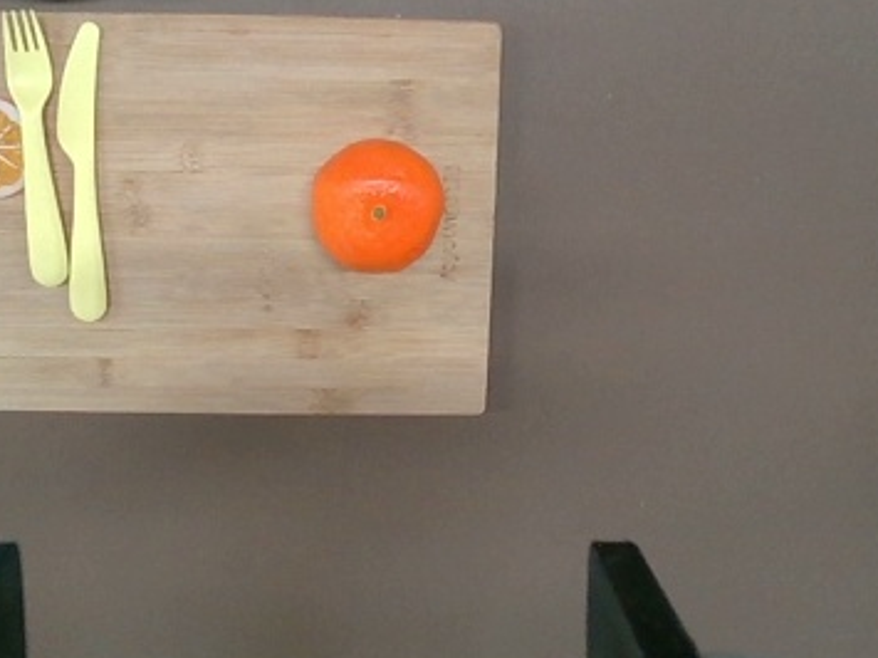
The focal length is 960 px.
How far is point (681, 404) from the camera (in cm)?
60.4
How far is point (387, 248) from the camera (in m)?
0.509
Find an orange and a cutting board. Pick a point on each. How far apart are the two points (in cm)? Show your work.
Orange: pixel (374, 191), depth: about 50.5 cm
Cutting board: pixel (221, 110), depth: about 55.0 cm
Gap in the image plane: about 10.0 cm
Depth gap = 55.0 - 50.5 = 4.5 cm
Total distance = sqrt(gap in the image plane^2 + depth gap^2) = sqrt(10.0^2 + 4.5^2) = 11.0 cm
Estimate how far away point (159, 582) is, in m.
0.607
